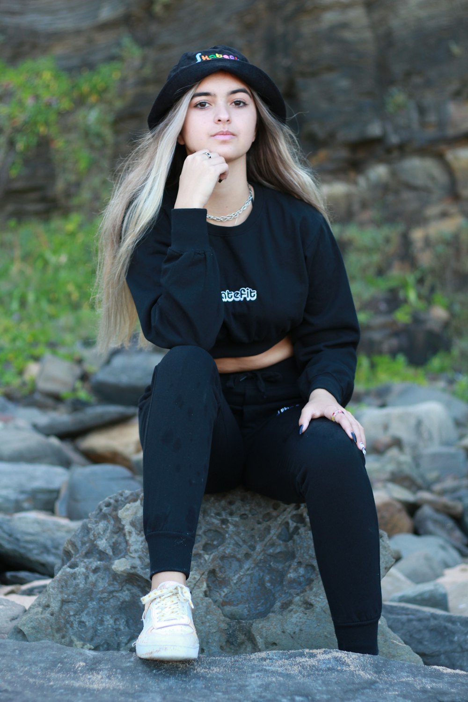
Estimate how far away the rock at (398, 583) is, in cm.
379.9
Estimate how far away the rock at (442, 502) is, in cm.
508.6
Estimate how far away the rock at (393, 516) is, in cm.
476.2
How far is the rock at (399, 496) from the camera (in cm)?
511.7
